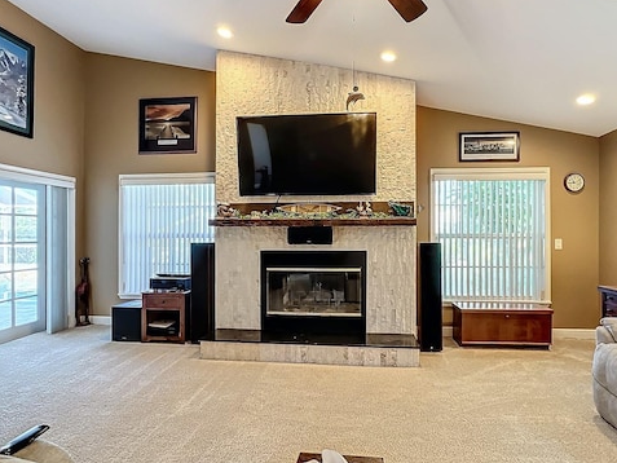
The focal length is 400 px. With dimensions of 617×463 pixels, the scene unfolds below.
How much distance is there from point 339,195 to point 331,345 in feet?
5.33

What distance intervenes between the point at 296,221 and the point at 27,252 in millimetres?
3549

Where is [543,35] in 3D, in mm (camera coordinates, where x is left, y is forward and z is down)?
(-1859, 3080, -1541)

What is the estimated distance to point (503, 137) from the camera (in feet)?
16.3

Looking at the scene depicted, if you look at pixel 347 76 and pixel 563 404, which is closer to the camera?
pixel 563 404

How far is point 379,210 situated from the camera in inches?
174

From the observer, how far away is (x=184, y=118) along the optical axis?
5.58 meters

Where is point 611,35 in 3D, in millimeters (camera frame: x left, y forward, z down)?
(-2253, 2881, -1454)

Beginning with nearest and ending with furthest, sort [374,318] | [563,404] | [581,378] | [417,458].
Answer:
[417,458], [563,404], [581,378], [374,318]

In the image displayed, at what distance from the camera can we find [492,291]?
4966mm

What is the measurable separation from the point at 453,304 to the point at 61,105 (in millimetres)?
5702

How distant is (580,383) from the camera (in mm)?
3371

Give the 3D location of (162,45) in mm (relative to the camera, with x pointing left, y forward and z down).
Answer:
(1754, 4959, -2241)

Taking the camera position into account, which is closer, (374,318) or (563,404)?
(563,404)

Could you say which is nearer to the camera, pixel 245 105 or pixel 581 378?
pixel 581 378

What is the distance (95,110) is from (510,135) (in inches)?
222

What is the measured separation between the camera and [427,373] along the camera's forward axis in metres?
3.70

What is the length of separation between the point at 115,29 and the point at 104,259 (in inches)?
118

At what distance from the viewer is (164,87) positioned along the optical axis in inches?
221

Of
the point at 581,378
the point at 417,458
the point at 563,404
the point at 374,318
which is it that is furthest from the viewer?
the point at 374,318

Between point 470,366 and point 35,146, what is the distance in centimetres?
560

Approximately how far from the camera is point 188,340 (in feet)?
16.2

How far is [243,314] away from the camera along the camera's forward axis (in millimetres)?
4615
